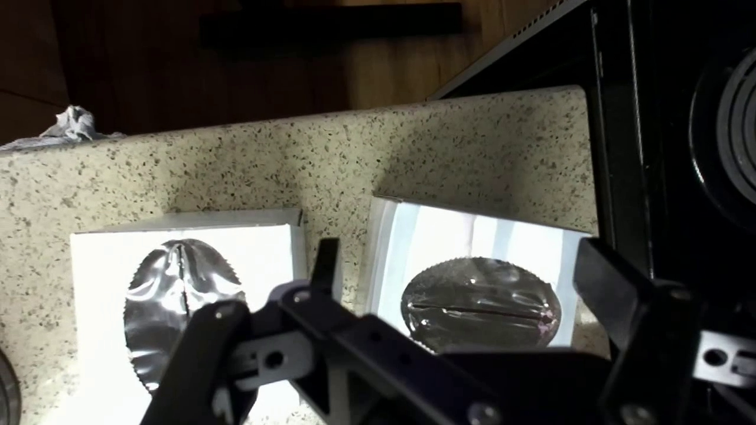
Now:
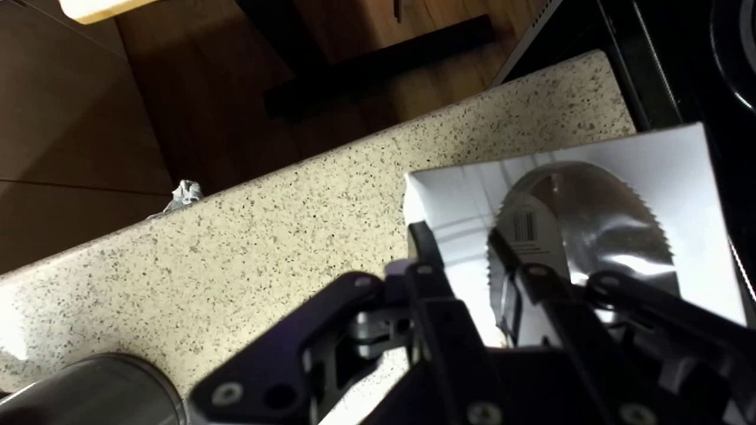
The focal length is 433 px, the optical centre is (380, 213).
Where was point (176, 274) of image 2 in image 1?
[37, 229]
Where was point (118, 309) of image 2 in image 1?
out of view
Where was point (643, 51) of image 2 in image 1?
[625, 103]
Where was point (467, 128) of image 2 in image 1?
[428, 136]
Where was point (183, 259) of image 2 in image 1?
[50, 212]
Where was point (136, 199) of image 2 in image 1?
[14, 103]
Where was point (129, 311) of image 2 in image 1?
out of view
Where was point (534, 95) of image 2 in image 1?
[506, 118]
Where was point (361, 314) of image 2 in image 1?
on the gripper
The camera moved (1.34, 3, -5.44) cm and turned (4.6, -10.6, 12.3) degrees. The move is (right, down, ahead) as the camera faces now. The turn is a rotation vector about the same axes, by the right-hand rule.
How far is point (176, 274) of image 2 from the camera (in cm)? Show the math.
In image 1: (37, 229)
Lens distortion: small
Without the rotation = (37, 229) rotated by (-4.6, 10.6, -12.3) degrees = (161, 318)
Parallax in y = 318 - 274 = 44 px
Pixels from centre = 318 - 213 = 105 px
Depth = (focal length * move down - pixels from centre * move ahead) / parallax = (433 * 3 - 105 * (-5.44)) / 44 = (1299 - (-571.2)) / 44 = 1870.2 / 44 = 42.5 cm
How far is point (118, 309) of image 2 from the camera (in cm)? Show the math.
In image 1: out of view, so can't triangulate
Estimated depth ≈ 43.5 cm
